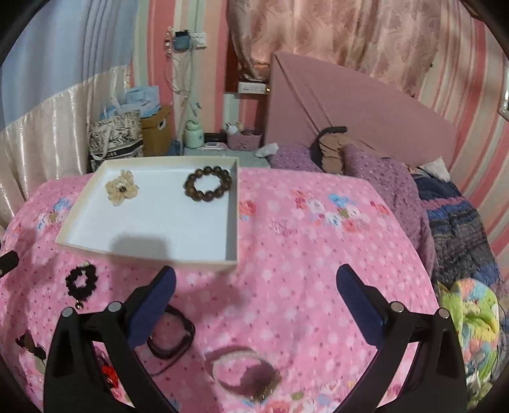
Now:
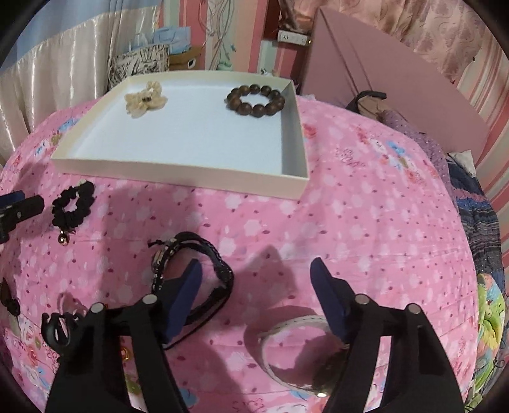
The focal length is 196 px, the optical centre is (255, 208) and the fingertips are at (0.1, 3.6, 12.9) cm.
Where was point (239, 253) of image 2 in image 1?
[198, 314]
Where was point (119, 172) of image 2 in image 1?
[111, 258]
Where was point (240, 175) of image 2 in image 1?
[191, 264]
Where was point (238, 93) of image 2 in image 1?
[193, 179]
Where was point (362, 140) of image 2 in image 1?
[299, 205]
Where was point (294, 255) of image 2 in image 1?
[234, 313]
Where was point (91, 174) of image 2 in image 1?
[90, 256]
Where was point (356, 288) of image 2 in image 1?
[283, 334]
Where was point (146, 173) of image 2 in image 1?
[131, 261]
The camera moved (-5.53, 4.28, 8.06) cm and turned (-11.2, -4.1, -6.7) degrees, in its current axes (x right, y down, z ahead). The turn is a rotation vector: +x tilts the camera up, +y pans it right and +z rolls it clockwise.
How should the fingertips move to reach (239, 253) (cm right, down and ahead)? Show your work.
Same point in image 1: (198, 314)
Lens distortion: too large to triangulate
Depth by eye ≈ 15.7 cm
Right of the camera = (x - centre x) × depth / focal length = (239 - 255) × 15.7 / 196 = -1.3 cm
Down from the camera = (y - centre y) × depth / focal length = (253 - 208) × 15.7 / 196 = 3.6 cm
Offset = (right, down, depth) - fingertips = (-1.3, 3.6, 15.7) - (0.1, 3.6, 12.9) = (-1.4, 0.0, 2.8) cm
Between the fingers? no
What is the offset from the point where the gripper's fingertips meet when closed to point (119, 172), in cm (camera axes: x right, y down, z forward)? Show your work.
Same point in image 1: (111, 258)
Lens distortion: too large to triangulate
Depth by eye ≈ 16.8 cm
Right of the camera ≈ -14.3 cm
Down from the camera ≈ -3.8 cm
Offset = (right, down, depth) - fingertips = (-14.3, -3.8, 16.8) - (0.1, 3.6, 12.9) = (-14.4, -7.4, 3.9) cm
Between the fingers? no
